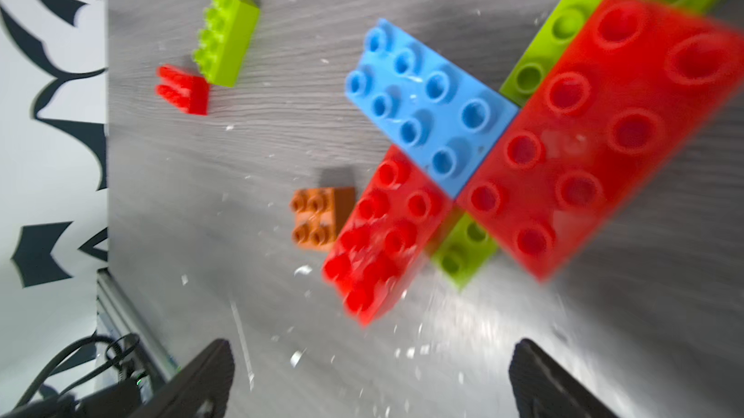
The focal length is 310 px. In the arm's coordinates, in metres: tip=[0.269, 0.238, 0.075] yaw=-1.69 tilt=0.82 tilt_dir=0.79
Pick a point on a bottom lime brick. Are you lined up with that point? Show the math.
Bottom lime brick: at (468, 247)
Going straight down, the gripper lands at: (465, 296)
Error right in the image ≈ 0.013 m
Error up in the image ≈ 0.027 m
Image right, in the arm's axes = (cos(yaw), sin(yaw)) = (cos(-1.69), sin(-1.69)) = (-0.119, -0.993)
Image up, in the arm's axes = (-sin(yaw), cos(yaw)) = (0.993, -0.119)
Move = error right × image right + error up × image up = 0.013 × (-0.119, -0.993) + 0.027 × (0.993, -0.119) = (0.025, -0.016) m
New position = tip + move = (0.269, 0.238) + (0.025, -0.016) = (0.294, 0.222) m
Length of the move = √(0.025² + (-0.016)²) = 0.030 m
Lined up (within 0.02 m)? 0.030 ≥ 0.02, so no
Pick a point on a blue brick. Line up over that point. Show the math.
Blue brick: at (443, 117)
Going straight down, the gripper lands at: (465, 296)
Error right in the image ≈ 0.010 m (as if seen from straight overhead; perspective puts the point's pixel left of the landing spot)
Error up in the image ≈ 0.070 m
Image right, in the arm's axes = (cos(yaw), sin(yaw)) = (cos(-1.69), sin(-1.69)) = (-0.119, -0.993)
Image up, in the arm's axes = (-sin(yaw), cos(yaw)) = (0.993, -0.119)
Move = error right × image right + error up × image up = 0.010 × (-0.119, -0.993) + 0.070 × (0.993, -0.119) = (0.068, -0.018) m
New position = tip + move = (0.269, 0.238) + (0.068, -0.018) = (0.337, 0.220) m
Length of the move = √(0.068² + (-0.018)²) = 0.070 m
Lined up already (within 0.02 m)? 0.070 ≥ 0.02, so no
